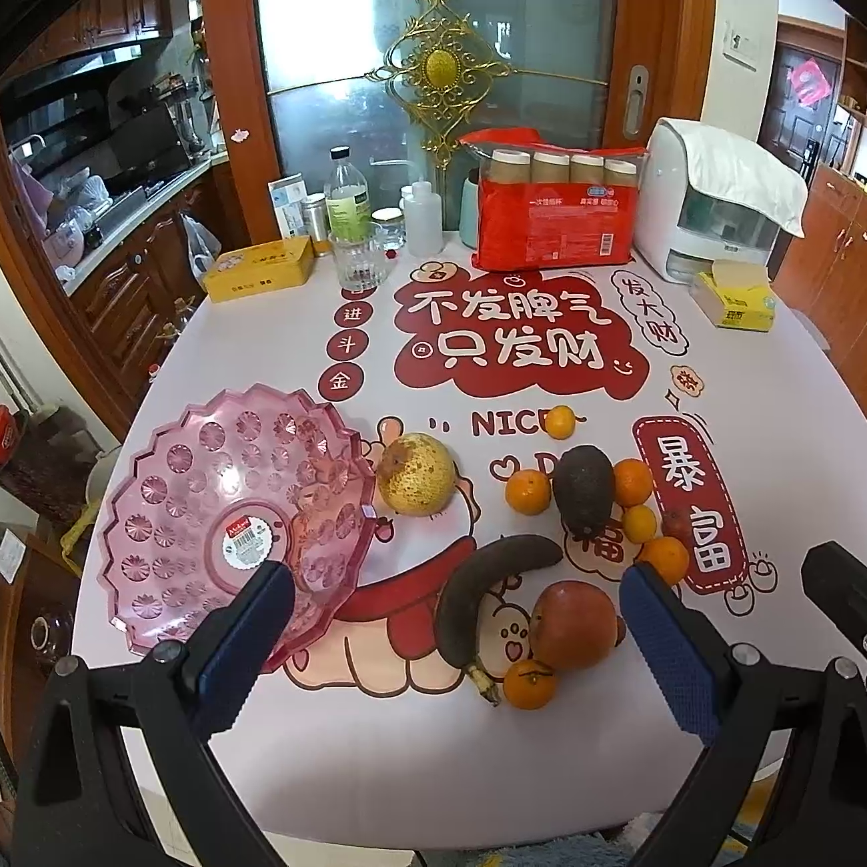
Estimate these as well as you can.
Question: To find the yellow spotted fruit @ (x=415, y=473) in the image after spotting the avocado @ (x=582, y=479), should I look left or right?
Answer: left

Question: With view-space z negative in front of the camera, would the yellow spotted fruit @ (x=415, y=473) or the red pack have a z of smaller magnitude? Answer the yellow spotted fruit @ (x=415, y=473) or the red pack.
Answer: the yellow spotted fruit

Question: Is the avocado farther from the left or right edge of the photo?
Answer: left

Question: If a portrait-mode effect kept the foreground crisp and blurred the background, which of the red pack or the yellow spotted fruit @ (x=415, y=473) would end up blurrier?
Answer: the red pack

Question: After img = np.flipud(img), which side of the yellow spotted fruit @ (x=415, y=473) is the red pack on, right or left?
Answer: right

